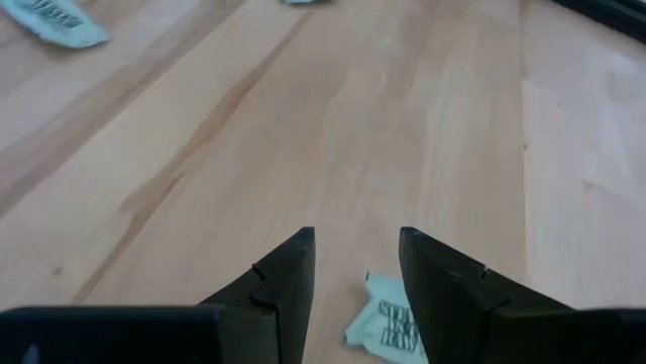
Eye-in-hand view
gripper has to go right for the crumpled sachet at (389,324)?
yes

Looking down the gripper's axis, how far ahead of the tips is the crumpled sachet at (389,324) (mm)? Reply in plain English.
Estimated 16 millimeters.

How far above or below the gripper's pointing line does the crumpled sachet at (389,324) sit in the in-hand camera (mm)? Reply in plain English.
It's 52 millimeters down.

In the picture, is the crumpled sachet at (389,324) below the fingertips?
Yes.

